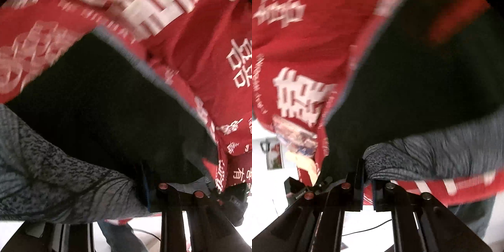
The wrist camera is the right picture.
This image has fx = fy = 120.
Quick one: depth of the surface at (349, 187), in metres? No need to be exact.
0.08 m.

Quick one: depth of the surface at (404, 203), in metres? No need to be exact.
0.06 m.

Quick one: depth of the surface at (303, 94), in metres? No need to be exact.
0.47 m.

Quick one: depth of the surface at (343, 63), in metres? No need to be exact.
0.41 m.

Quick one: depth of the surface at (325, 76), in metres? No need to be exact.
0.42 m.

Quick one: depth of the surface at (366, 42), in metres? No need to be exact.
0.29 m.

